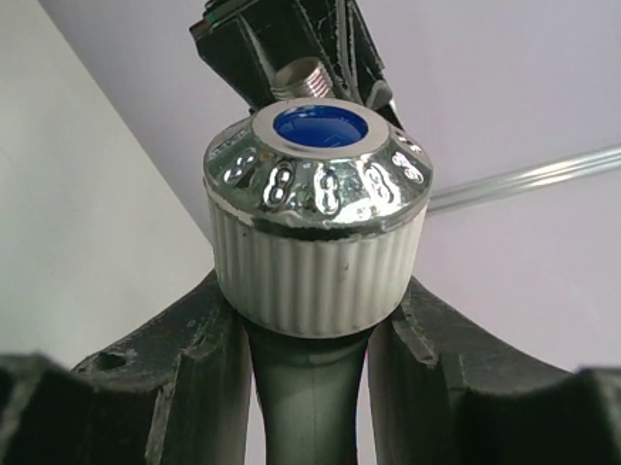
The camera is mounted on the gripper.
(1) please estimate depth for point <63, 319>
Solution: Around 560 mm.
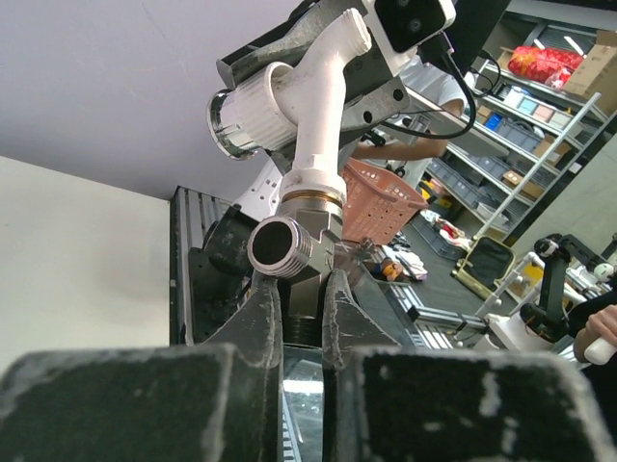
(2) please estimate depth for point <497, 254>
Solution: Around 3941 mm.
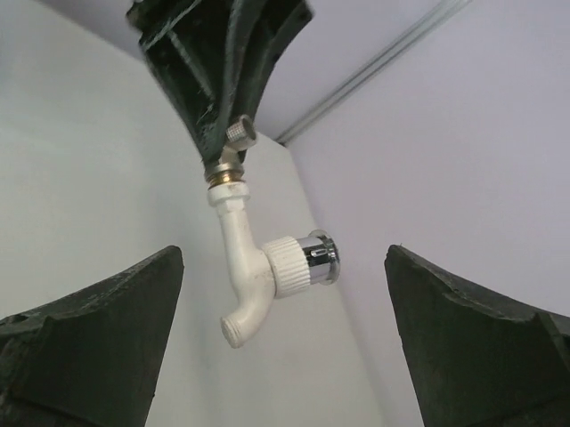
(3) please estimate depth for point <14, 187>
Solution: Around 379 mm.
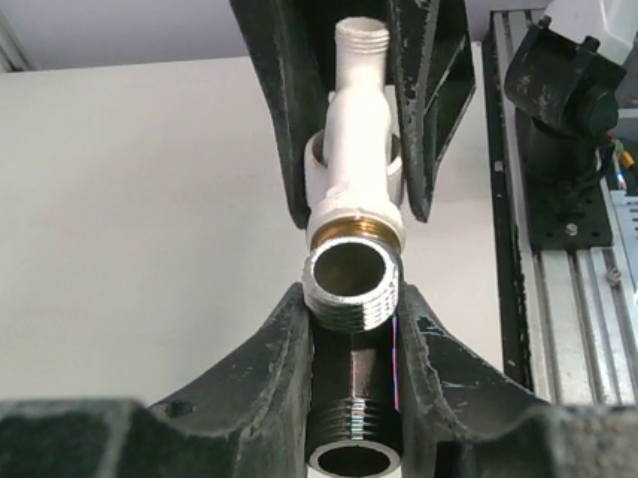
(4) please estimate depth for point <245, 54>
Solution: Around 871 mm.
